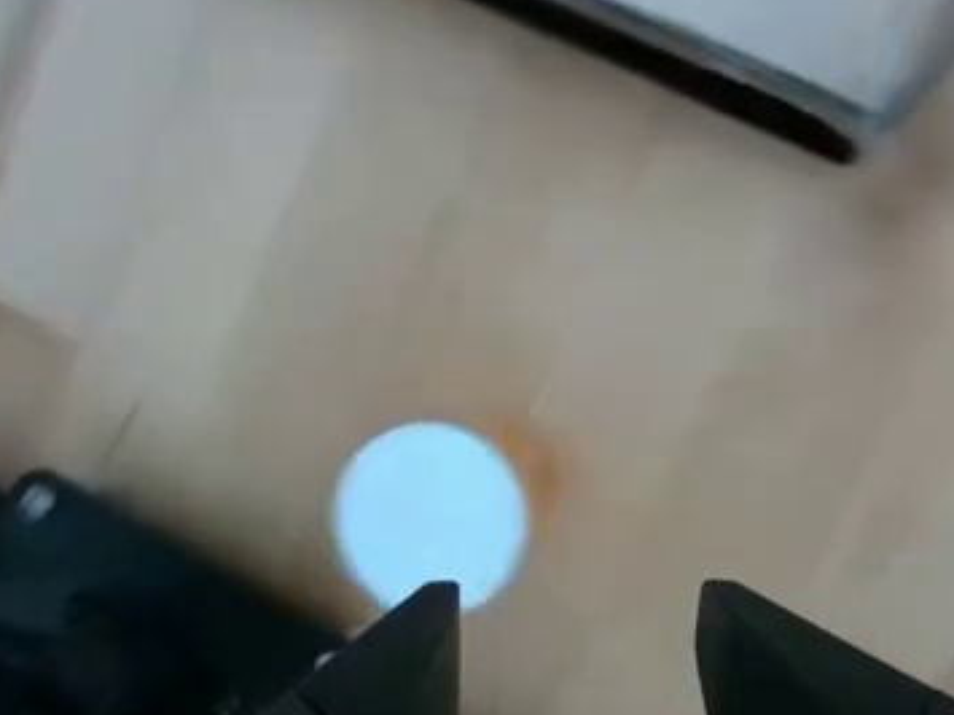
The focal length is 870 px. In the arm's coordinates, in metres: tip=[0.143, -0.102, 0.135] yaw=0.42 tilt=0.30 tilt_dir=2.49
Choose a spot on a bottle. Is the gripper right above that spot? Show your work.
Bottle: at (431, 512)
Going straight down, the gripper lands at: (605, 499)
Gap right in the image ≈ -0.037 m
Gap up in the image ≈ 0.003 m
Image right, in the arm's axes = (cos(yaw), sin(yaw)) = (cos(0.42), sin(0.42)) = (0.913, 0.408)
Image up, in the arm's axes = (-sin(yaw), cos(yaw)) = (-0.408, 0.913)
Move = gap right * image right + gap up * image up = -0.037 * (0.913, 0.408) + 0.003 * (-0.408, 0.913) = (-0.035, -0.012) m
Target = tip + move = (0.143, -0.102) + (-0.035, -0.012) = (0.108, -0.114) m
Distance to move = sqrt((-0.035)^2 + (-0.012)^2) = 0.037 m
Lined up (within 0.02 m)? 0.037 >= 0.02, so no
